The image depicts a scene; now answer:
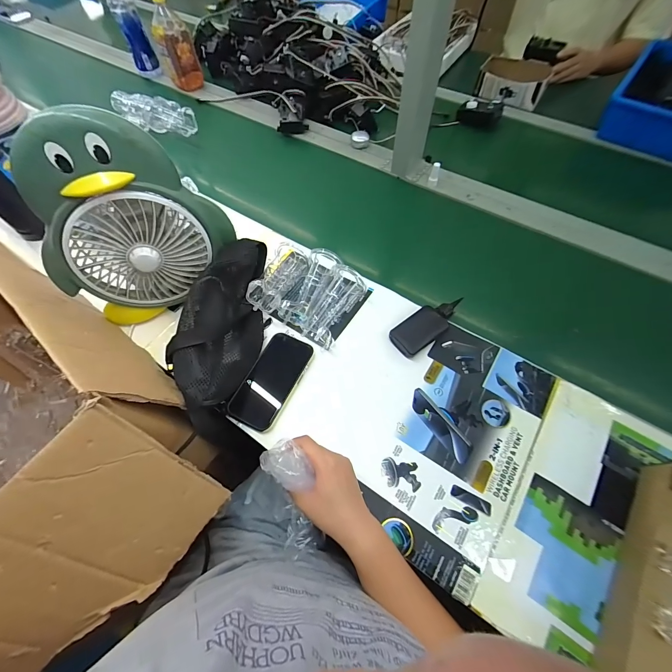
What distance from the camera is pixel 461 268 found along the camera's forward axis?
37.35 inches

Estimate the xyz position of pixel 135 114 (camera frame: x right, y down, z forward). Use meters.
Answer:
(-0.525, -0.580, 0.843)

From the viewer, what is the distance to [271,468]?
365 millimetres

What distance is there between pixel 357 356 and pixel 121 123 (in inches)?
16.92

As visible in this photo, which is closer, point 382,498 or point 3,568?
point 3,568

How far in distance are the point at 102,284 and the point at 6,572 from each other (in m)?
0.363

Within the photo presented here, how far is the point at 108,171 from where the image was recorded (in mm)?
392

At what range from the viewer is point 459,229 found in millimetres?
869

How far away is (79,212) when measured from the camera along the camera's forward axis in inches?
15.96

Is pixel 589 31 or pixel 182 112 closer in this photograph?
pixel 182 112

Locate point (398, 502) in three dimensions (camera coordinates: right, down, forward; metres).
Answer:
(0.081, 0.215, 0.414)

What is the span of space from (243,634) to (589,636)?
37.0 centimetres

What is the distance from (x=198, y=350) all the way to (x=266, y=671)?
34.7 centimetres

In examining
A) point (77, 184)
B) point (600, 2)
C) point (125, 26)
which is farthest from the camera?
point (600, 2)

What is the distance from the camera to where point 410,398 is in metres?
0.483

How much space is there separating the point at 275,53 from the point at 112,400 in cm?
101.8

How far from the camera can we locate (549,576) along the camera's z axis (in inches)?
14.61

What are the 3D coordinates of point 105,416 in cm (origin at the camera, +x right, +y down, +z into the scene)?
(-21.3, 7.4, 29.8)

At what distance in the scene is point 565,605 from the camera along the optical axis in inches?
14.04

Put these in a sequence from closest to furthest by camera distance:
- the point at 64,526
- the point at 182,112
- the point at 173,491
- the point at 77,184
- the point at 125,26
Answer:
the point at 64,526
the point at 173,491
the point at 77,184
the point at 182,112
the point at 125,26

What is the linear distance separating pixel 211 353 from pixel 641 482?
1.923 ft

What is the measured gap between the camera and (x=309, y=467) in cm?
37.5

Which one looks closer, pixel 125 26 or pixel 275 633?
pixel 275 633
